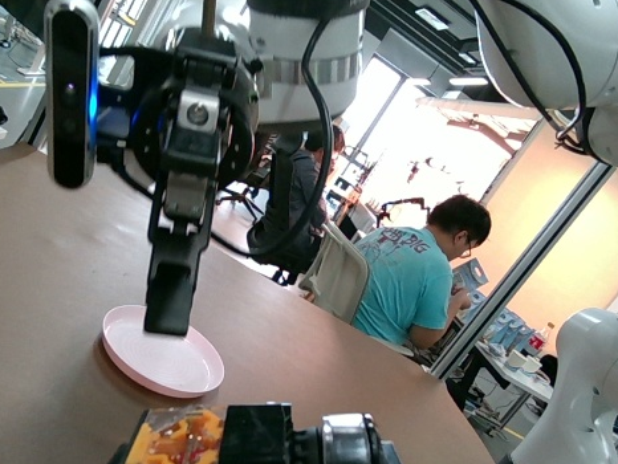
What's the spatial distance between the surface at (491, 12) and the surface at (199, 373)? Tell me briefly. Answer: They're about 57.9 centimeters apart.
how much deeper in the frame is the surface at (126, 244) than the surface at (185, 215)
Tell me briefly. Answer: About 72.7 centimeters further away.
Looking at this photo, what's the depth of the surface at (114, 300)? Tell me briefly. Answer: The camera is 80.2 centimeters from the surface at (114, 300).
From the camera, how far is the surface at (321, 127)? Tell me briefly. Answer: I'd estimate 41.8 centimeters.
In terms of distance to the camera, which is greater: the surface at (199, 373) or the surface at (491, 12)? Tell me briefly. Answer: The surface at (199, 373) is the more distant one.
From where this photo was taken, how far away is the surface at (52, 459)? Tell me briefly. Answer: Estimated at 46.3 centimeters.
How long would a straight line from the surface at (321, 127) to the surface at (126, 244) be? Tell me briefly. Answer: I'd say 72.8 centimeters.
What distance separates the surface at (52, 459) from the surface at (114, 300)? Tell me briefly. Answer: ~36.2 centimeters
